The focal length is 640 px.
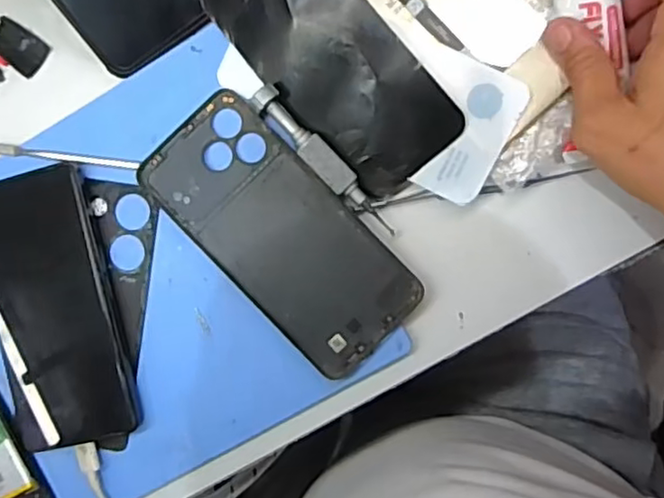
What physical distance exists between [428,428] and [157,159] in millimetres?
284

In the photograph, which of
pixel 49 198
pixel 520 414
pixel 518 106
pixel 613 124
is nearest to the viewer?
pixel 613 124

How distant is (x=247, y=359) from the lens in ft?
1.219

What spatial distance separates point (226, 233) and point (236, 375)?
84mm

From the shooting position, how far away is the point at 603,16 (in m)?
0.339

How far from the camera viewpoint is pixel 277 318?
0.366m

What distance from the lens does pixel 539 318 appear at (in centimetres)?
55.0

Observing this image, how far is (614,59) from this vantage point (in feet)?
1.123

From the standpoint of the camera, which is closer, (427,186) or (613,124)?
(613,124)

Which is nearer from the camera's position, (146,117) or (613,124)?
(613,124)

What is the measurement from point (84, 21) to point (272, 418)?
25.3 cm

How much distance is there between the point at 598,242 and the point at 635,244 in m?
0.020

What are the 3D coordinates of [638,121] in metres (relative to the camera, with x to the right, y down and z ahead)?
(0.140, -0.058, 0.290)

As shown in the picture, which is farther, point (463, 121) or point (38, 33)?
point (38, 33)

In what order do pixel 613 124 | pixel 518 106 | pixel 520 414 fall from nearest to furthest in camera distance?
pixel 613 124
pixel 518 106
pixel 520 414

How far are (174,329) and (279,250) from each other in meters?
0.080

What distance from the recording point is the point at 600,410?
52.2cm

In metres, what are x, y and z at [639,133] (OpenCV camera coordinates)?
(0.140, -0.052, 0.290)

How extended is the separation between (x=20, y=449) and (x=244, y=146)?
0.226 meters

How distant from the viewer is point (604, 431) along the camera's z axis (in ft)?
1.636

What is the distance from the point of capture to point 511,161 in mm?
349

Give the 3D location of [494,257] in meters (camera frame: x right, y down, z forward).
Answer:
(0.094, 0.005, 0.369)

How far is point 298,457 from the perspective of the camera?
1.784 feet
